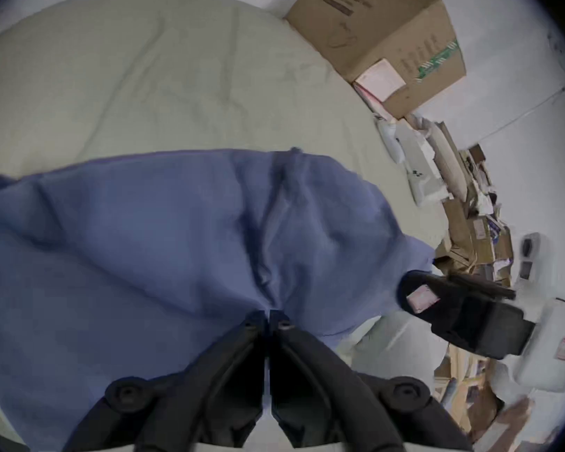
> The point at <329, 70> is less than 30 centimetres from camera, true? (Y/N)
N.
> I want to know how far the point at <242, 190> is from the camera.
Looks like 14.5 centimetres.
> I want to know how far the point at <176, 274> is from the camera.
Estimated at 10.5 centimetres.
> Which is more close to camera, the point at <129, 235> or the point at <315, 385>?
The point at <315, 385> is nearer the lens.
> Checking: how far is the point at <346, 147> from my camera right now?
It's roughly 29.5 centimetres from the lens.
> Quick check: how far is the point at <261, 282> from the point at <242, 190>?
Estimated: 6.8 centimetres.
